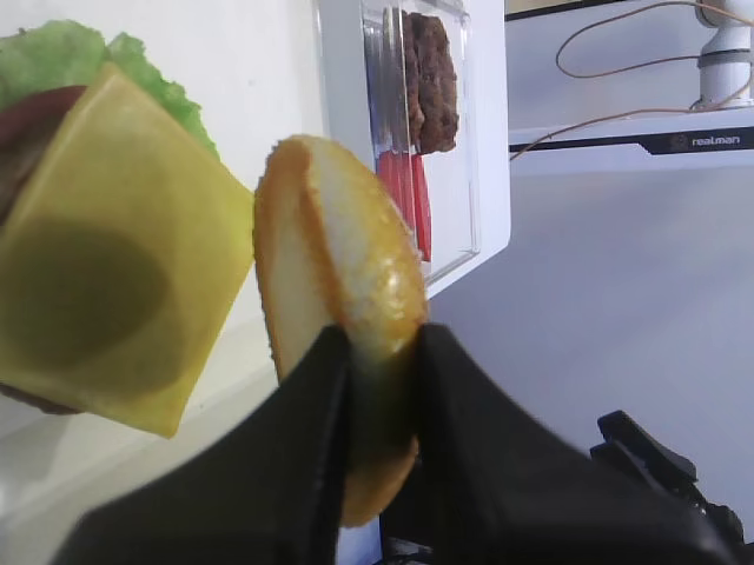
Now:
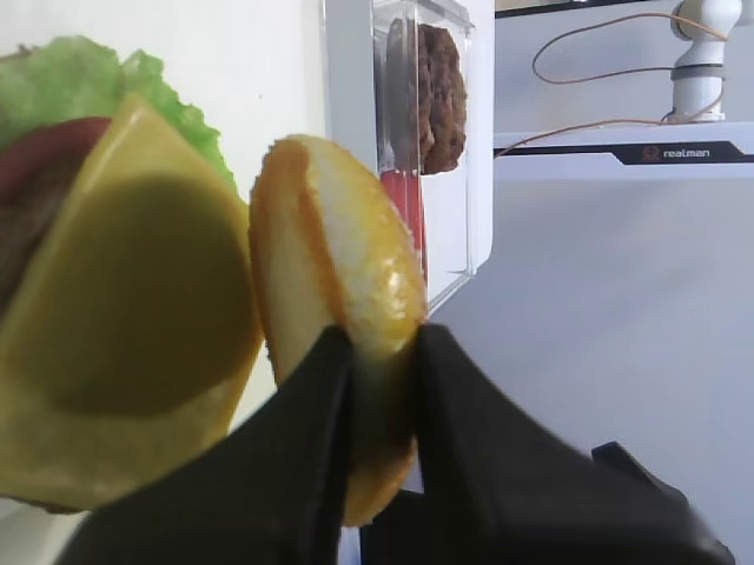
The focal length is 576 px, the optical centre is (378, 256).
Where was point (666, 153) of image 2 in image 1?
[694, 141]
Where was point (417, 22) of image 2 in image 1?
[403, 10]
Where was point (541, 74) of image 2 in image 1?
[566, 69]
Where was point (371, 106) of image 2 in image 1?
[362, 90]
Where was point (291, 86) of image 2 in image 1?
[283, 73]
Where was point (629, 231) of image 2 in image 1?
[665, 224]
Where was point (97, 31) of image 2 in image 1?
[91, 20]
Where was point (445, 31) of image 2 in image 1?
[436, 18]
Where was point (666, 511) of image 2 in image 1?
on the gripper
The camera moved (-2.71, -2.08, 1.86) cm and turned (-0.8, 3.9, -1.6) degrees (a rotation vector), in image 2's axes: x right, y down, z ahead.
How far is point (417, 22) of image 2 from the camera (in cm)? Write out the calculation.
In image 1: (403, 10)
Lens distortion: small
With the camera's turn undone = (403, 10) rotated by (0.8, -3.9, 1.6) degrees = (371, 1)
Disparity in x = 371 - 417 = -46 px
Pixels from centre = 371 - 378 = -7 px
Depth = (focal length * move right - pixels from centre * move ahead) / disparity = (576 * (-2.71) - (-7) * 1.86) / (-46) = (-1560.96 - (-13.02)) / (-46) = -1547.94 / (-46) = 33.7 cm
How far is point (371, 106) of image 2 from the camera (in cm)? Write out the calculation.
In image 1: (362, 90)
Lens distortion: small
With the camera's turn undone = (362, 90) rotated by (0.8, -3.9, 1.6) degrees = (327, 80)
Disparity in x = 327 - 371 = -44 px
Pixels from centre = 327 - 378 = -51 px
Depth = (focal length * move right - pixels from centre * move ahead) / disparity = (576 * (-2.71) - (-51) * 1.86) / (-44) = (-1560.96 - (-94.86)) / (-44) = -1466.1 / (-44) = 33.3 cm
